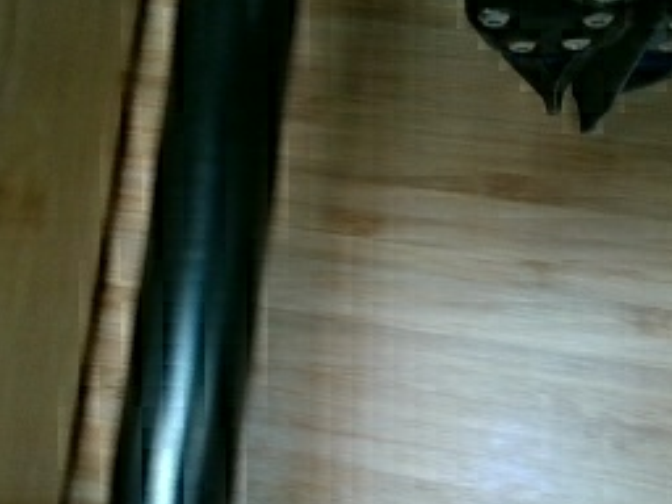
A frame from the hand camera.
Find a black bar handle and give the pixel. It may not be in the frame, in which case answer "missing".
(195, 261)
